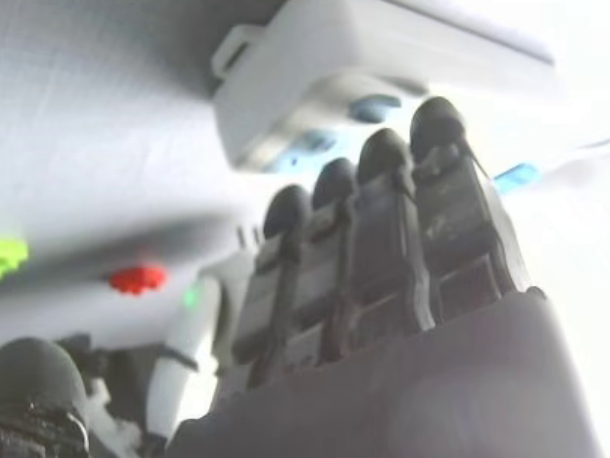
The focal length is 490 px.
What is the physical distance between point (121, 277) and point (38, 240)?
10.3 cm

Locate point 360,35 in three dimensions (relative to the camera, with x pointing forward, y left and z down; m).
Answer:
(0.143, -0.015, -0.053)

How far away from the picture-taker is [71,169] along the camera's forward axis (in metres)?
0.20

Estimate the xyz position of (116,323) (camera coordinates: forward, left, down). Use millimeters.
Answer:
(534, 212, 106)

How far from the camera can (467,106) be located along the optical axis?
7.11 inches

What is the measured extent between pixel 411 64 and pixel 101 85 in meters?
0.10

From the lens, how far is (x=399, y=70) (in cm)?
15.0

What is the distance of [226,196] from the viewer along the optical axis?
28.3 cm

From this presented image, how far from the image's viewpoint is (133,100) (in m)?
0.17

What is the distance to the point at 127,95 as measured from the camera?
171 mm

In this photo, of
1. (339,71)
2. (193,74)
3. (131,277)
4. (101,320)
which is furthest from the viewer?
(101,320)

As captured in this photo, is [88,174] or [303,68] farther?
[88,174]

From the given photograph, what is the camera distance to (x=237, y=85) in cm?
16.7

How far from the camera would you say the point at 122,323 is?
1.780ft

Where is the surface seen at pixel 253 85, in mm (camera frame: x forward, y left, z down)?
(160, 16, -45)

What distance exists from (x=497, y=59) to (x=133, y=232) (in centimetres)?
21.1

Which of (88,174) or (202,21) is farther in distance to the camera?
(88,174)

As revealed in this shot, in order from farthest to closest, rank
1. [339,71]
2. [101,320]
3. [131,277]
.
[101,320]
[131,277]
[339,71]

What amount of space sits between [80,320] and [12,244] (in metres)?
0.24

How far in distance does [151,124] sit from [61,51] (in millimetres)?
50

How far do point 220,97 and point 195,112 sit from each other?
0.075ft

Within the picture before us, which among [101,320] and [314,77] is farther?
[101,320]

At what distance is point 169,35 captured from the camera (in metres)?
0.15
